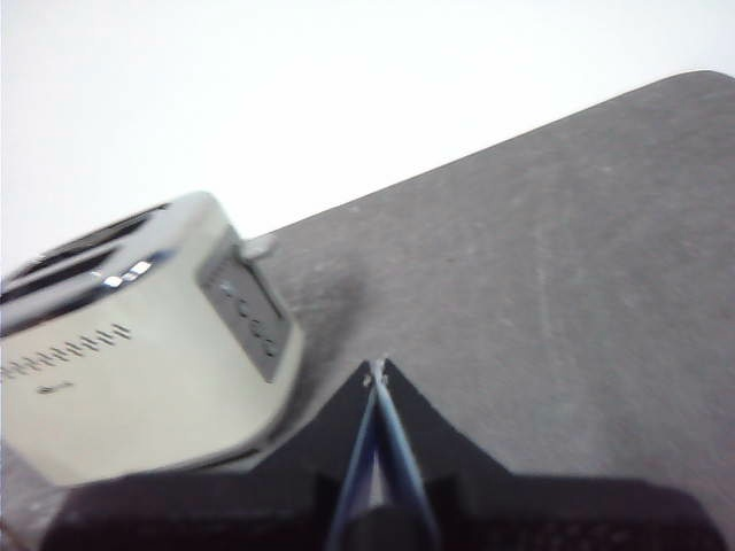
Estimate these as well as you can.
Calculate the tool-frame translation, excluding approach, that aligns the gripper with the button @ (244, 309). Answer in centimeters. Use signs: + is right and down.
[-10.2, 9.7]

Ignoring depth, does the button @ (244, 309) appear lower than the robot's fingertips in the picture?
no

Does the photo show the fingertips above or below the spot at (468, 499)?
above

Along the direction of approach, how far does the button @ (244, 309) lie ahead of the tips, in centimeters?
25.7

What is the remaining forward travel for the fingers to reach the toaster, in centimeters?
20.2

